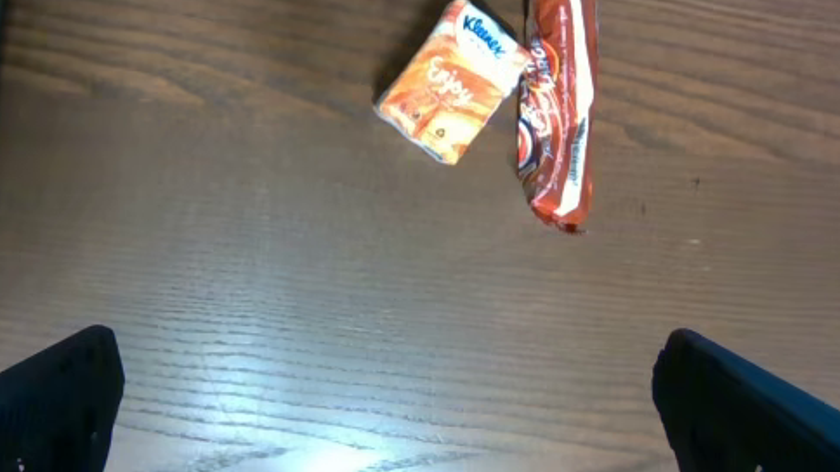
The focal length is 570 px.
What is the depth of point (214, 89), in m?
0.303
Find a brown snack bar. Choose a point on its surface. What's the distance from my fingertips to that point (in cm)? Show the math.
Where the fingertips would meet: at (379, 362), depth ≈ 9.5 cm
Brown snack bar: at (559, 77), depth ≈ 30.4 cm
Ahead = object depth - fingertip depth = 30.4 - 9.5 = 20.9 cm
Right of the fingertips ≈ 9.5 cm
Down from the fingertips ≈ -8.0 cm
Total distance = sqrt(ahead^2 + right^2 + down^2) = sqrt(20.9^2 + 9.5^2 + (-8.0)^2) = 24.3 cm
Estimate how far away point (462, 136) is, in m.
0.292
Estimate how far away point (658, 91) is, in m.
0.333
